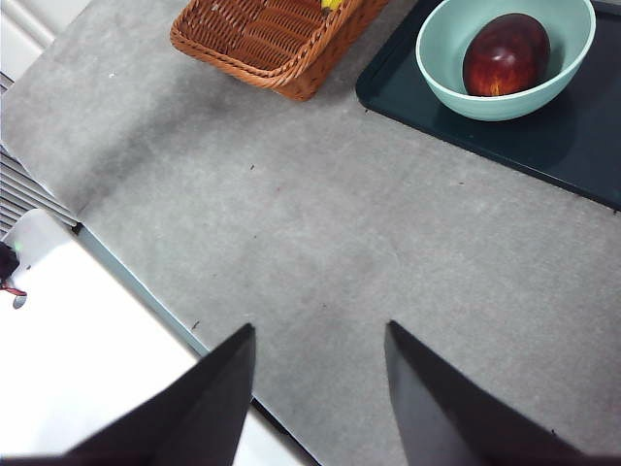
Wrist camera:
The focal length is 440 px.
(1) Does the gripper move away from the basket at <278, 46> when it travels right?
Solution: Yes.
(2) Tell me whether the dark green tray at <566, 145> needs to go down or up in the image to reach the bowl at <451, 26>.
Solution: Up.
(3) To move the dark green tray at <566, 145> onto the spot where the basket at <278, 46> is, which way and how far in camera left/right, up/down and forward/back?
Solution: 8.8 inches to the left, 5.4 inches up and 5.9 inches forward.
(4) The dark green tray at <566, 145> is fixed in place; which horizontal direction should the bowl at <451, 26> be shifted to reach it?
Solution: Right.
